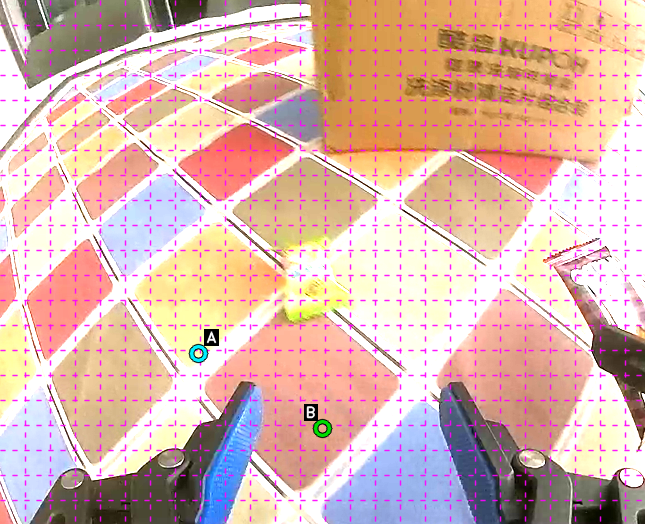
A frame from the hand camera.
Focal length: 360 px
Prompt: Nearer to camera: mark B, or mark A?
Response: mark B

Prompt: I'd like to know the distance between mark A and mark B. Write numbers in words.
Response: three inches

